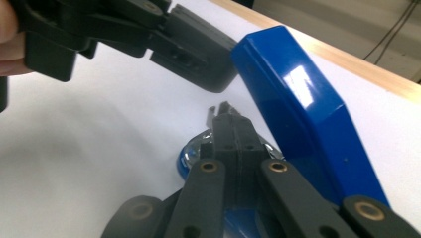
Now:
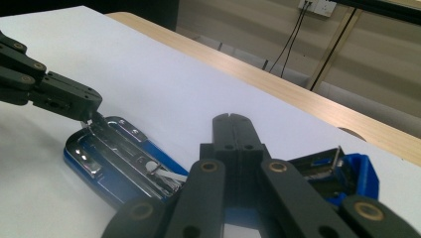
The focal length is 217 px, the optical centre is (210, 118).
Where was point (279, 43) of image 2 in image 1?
[372, 38]
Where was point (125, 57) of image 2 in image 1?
hidden
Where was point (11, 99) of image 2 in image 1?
moved
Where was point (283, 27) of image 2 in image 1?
[383, 20]
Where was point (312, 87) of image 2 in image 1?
hidden
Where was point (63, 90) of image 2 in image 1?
moved
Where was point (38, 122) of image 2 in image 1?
[145, 114]
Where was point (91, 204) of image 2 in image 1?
out of view
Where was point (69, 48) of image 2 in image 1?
hidden
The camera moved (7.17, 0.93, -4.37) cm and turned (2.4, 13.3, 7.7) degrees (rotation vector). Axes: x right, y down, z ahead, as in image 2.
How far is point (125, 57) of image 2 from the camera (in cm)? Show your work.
Match in image 1: hidden, so can't triangulate
Depth ≈ 31.5 cm
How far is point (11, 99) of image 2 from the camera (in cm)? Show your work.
Match in image 1: it moved, so can't triangulate
Depth ≈ 13.6 cm
